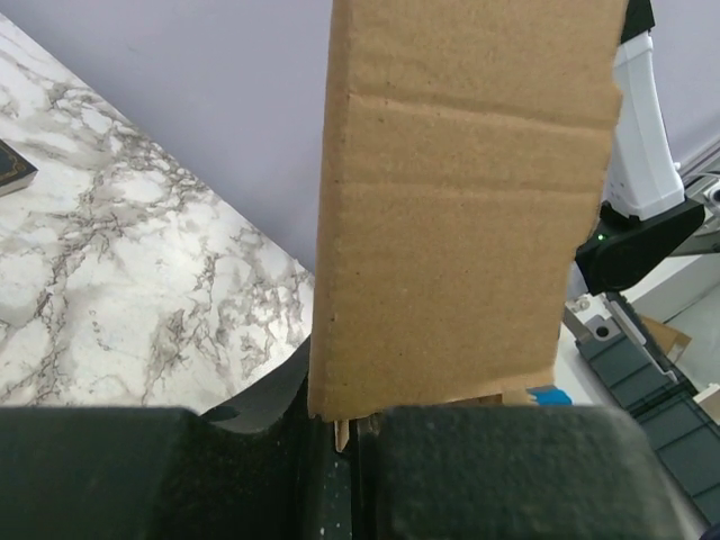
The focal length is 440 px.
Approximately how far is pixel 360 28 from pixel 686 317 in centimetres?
310.5

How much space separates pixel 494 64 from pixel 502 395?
0.204 feet

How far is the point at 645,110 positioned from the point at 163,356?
1.684 ft

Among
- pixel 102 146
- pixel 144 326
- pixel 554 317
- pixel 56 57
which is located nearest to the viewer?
pixel 554 317

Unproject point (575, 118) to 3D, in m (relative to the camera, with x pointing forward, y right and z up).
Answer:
(0.080, 0.038, 0.029)

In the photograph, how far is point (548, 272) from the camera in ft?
0.288

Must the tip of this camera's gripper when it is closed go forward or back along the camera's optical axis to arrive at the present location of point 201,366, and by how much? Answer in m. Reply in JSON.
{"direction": "forward", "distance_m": 0.296}

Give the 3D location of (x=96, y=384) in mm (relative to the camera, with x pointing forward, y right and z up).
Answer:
(345, -212, -85)

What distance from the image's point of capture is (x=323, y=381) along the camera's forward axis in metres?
0.077

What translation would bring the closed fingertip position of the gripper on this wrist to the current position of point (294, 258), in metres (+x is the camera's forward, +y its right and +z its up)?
(0.659, -0.121, 0.051)

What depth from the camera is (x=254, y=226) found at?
0.747 meters

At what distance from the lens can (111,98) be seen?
2.208 feet

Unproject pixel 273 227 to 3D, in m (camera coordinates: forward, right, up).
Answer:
(0.781, -0.160, 0.085)

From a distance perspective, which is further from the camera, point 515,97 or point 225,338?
point 225,338

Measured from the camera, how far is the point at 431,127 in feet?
0.236

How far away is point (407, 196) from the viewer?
74 mm

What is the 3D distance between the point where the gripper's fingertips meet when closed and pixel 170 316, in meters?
0.363

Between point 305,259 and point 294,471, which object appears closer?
point 294,471

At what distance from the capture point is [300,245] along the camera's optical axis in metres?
0.800

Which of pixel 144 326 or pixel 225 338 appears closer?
pixel 144 326

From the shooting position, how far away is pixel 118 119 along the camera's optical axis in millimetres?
637

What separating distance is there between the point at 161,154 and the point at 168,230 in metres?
0.178

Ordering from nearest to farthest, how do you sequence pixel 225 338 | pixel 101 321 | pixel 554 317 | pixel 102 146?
pixel 554 317, pixel 101 321, pixel 225 338, pixel 102 146

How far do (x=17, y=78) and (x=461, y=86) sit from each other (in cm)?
65.6

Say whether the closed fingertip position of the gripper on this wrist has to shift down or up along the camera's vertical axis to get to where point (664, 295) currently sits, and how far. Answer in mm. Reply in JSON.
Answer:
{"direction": "down", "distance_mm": 92}

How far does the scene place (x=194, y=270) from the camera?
21.27 inches

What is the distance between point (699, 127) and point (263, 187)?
73.1 cm
